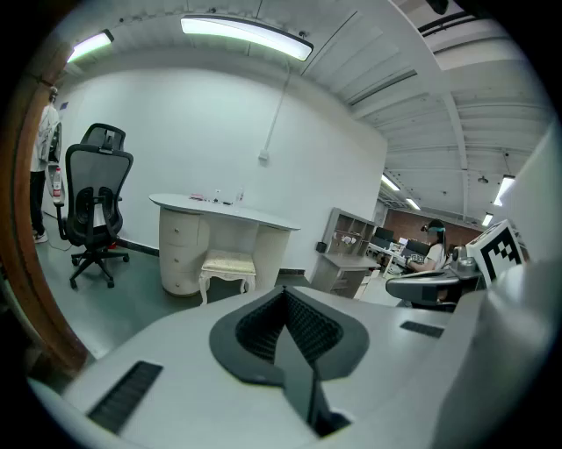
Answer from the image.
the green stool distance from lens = Not in view.
